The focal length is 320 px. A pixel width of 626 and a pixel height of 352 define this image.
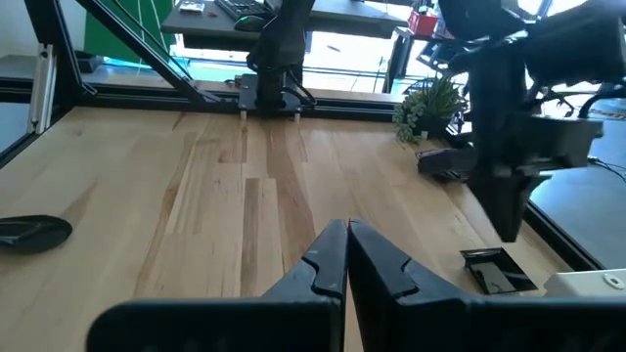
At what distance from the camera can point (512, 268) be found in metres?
0.38

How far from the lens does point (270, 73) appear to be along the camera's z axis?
0.61m

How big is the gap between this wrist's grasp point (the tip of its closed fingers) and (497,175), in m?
0.28

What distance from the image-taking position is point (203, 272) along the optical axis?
32.6cm

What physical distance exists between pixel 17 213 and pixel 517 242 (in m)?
0.62

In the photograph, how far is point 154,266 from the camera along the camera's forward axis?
0.32 m

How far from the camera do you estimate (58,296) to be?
0.931ft

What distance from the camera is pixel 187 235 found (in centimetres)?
36.5

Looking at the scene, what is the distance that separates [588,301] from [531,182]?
1.171 ft

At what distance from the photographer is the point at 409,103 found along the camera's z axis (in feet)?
2.08

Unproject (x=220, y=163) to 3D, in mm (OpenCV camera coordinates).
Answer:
(-153, -21, 492)

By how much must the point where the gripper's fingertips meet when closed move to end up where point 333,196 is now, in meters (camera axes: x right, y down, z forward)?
(0.010, 0.009, 0.355)

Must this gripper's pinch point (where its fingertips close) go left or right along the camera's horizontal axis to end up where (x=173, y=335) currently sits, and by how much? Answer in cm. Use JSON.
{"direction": "left", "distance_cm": 2.7}

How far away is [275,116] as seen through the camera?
2.164 ft

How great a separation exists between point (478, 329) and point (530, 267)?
17.62 inches

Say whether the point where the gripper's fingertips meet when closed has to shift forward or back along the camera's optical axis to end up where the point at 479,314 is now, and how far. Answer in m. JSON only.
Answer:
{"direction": "back", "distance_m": 0.075}

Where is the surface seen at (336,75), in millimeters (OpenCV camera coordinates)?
(195, -1096, 3418)

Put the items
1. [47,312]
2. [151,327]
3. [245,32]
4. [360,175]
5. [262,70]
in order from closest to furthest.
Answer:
[151,327] < [47,312] < [360,175] < [262,70] < [245,32]

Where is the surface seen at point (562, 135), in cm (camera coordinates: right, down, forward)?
(21.9, -3.7, 28.1)

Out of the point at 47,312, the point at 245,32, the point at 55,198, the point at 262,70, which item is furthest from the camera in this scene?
the point at 245,32

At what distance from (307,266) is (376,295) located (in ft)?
0.05

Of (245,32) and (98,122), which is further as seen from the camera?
(245,32)

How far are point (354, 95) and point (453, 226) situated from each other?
0.46 m

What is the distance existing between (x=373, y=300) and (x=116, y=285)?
317 mm

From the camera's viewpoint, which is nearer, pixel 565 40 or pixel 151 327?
pixel 151 327

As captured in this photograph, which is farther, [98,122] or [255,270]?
[98,122]

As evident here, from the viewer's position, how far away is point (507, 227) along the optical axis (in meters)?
0.34
